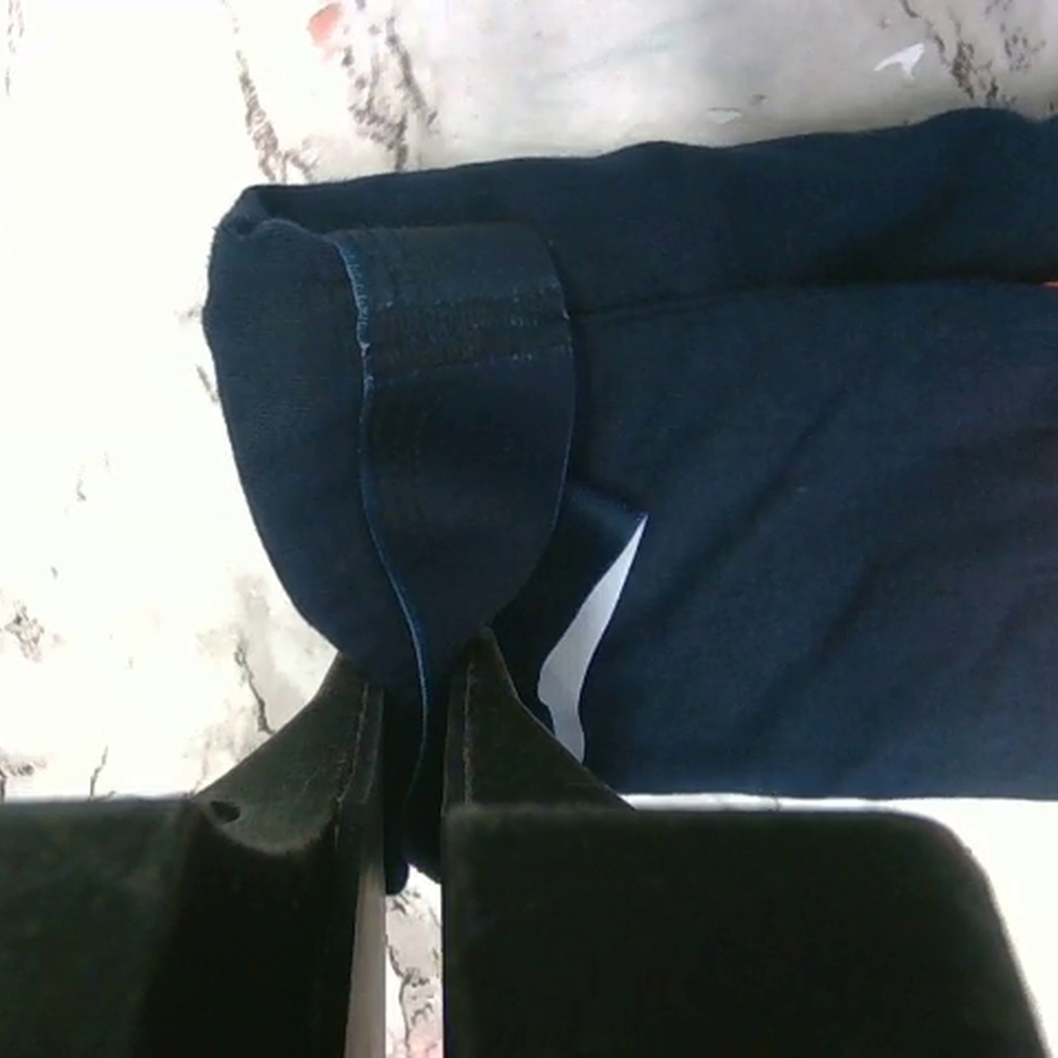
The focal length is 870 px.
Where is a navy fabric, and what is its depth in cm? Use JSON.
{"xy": [810, 340], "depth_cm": 12.3}
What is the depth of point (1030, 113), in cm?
12.5
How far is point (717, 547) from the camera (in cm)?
13.7
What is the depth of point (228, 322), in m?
0.111
